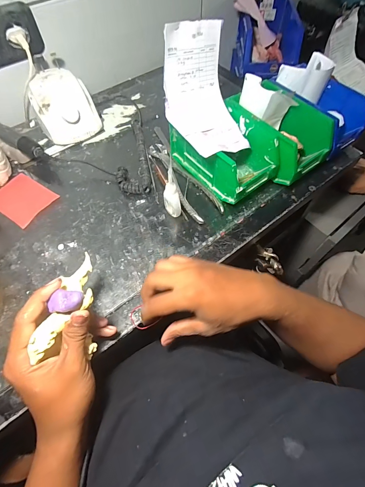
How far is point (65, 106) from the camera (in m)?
0.48
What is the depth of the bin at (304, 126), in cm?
46.8
